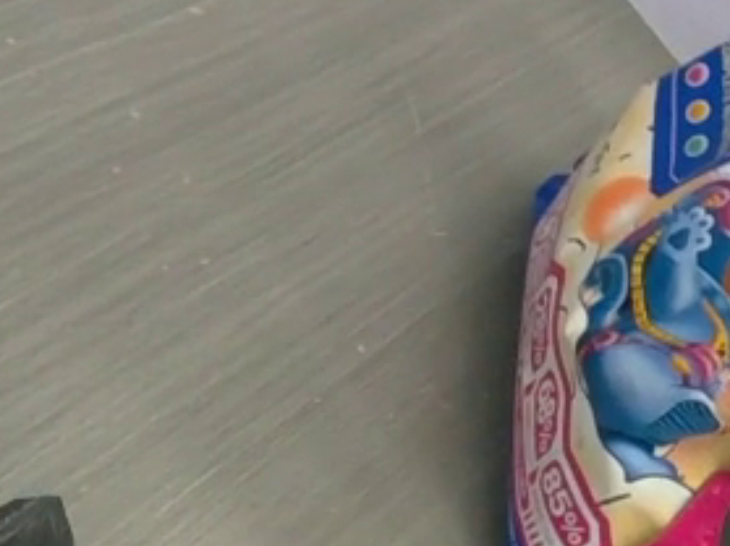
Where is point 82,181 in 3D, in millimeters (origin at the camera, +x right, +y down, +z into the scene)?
(-140, -44, 574)

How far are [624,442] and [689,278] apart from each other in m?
0.078

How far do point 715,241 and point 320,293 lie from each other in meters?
0.212

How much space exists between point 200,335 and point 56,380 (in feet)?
0.246

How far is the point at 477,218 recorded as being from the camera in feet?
2.216

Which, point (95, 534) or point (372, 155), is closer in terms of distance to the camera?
point (95, 534)

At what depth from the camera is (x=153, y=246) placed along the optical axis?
574 millimetres

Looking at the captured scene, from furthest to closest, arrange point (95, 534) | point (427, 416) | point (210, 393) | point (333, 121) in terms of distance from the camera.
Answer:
point (333, 121)
point (427, 416)
point (210, 393)
point (95, 534)

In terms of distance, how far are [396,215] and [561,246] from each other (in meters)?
0.115

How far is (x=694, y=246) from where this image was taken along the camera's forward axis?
0.494 meters

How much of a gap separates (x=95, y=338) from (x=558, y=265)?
0.228 metres

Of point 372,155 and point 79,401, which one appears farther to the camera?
point 372,155

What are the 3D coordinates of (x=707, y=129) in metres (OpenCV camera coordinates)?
(0.162, -0.067, 0.535)

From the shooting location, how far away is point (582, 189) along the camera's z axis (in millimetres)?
580

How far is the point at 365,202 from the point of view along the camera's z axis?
25.39 inches

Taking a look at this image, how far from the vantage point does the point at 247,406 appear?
55.5 cm

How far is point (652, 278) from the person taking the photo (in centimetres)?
50.7

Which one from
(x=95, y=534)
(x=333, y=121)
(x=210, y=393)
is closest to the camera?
(x=95, y=534)

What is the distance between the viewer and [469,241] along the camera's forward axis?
0.664 metres

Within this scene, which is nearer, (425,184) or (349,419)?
(349,419)

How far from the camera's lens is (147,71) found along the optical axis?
62.4cm

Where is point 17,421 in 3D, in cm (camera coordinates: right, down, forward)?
(-15.4, 6.7, 50.3)

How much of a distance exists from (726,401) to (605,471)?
6.5cm
